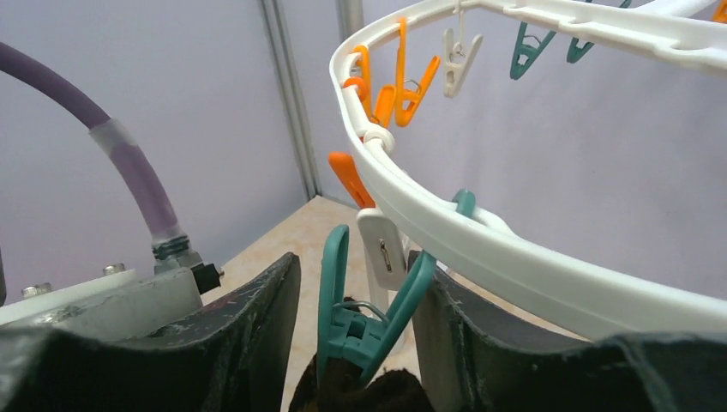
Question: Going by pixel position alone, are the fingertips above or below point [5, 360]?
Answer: The fingertips appear above point [5, 360] in the photo.

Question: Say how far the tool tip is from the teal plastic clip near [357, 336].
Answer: I estimate 3.5 centimetres.

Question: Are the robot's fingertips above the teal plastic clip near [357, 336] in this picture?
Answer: Yes.

